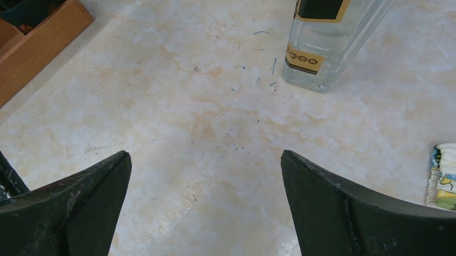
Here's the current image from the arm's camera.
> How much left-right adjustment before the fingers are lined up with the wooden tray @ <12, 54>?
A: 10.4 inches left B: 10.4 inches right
A
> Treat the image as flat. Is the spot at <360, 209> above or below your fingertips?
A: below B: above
A
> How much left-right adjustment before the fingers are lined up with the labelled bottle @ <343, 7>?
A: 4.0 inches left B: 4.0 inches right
B
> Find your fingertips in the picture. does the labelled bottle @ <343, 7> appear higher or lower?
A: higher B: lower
A
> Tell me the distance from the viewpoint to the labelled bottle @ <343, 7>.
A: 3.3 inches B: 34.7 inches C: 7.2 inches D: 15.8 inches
C
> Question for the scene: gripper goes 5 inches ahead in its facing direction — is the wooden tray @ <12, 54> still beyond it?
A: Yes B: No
A
